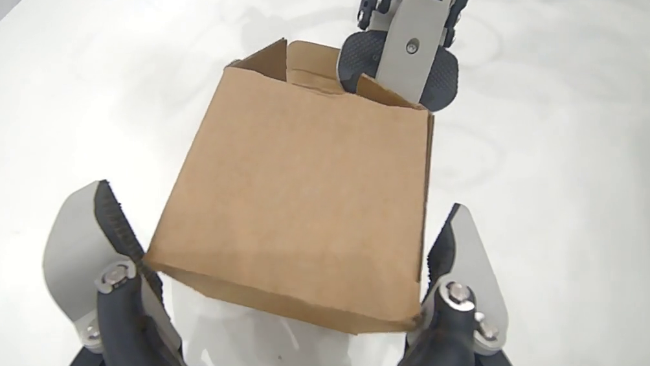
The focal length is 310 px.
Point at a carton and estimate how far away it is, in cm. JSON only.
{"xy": [298, 188], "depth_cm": 10.2}
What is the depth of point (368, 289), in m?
0.088
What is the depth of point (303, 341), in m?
0.153
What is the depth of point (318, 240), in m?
0.094
